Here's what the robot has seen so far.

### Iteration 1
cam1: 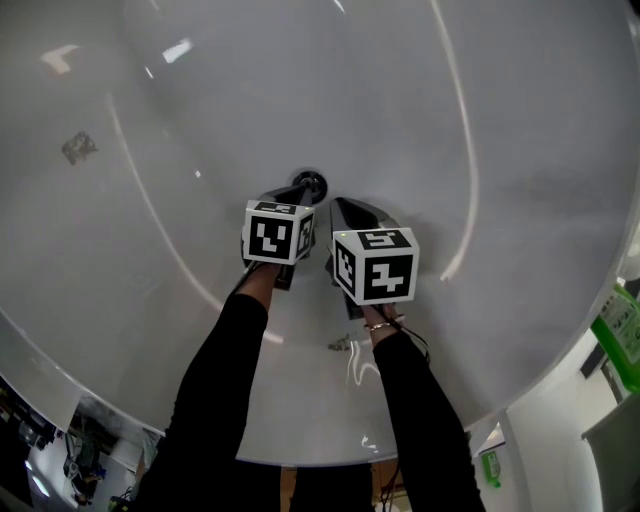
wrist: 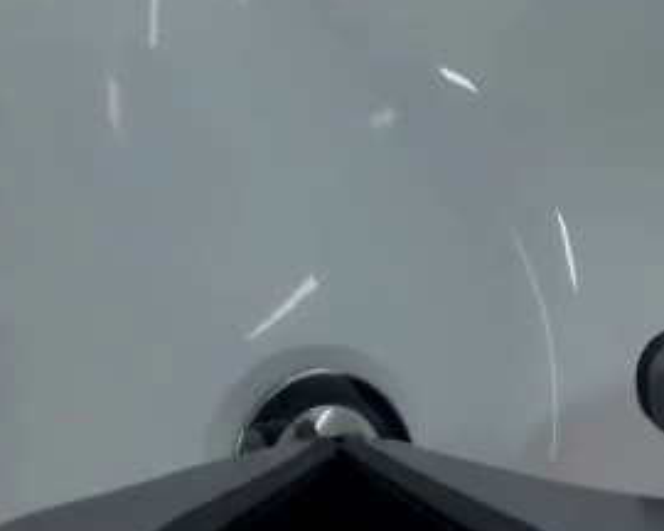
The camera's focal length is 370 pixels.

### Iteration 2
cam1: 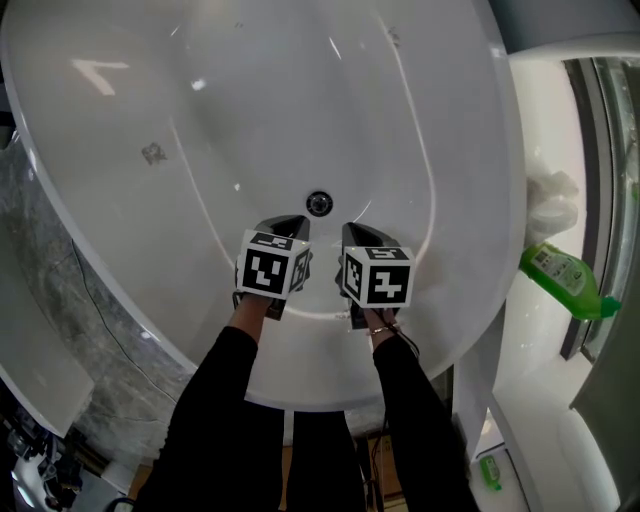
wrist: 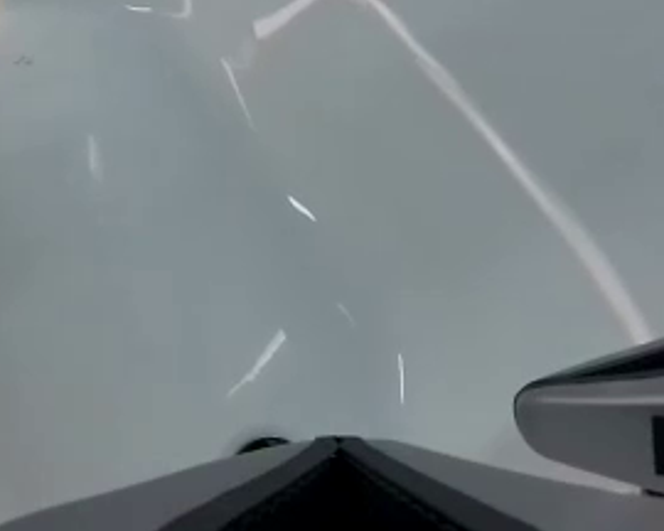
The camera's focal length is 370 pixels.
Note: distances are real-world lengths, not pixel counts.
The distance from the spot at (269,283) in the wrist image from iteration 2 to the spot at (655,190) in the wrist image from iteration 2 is 314 mm.
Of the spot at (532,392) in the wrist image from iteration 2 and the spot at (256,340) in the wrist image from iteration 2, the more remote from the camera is the spot at (256,340) in the wrist image from iteration 2.
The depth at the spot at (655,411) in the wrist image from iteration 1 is 69 mm.
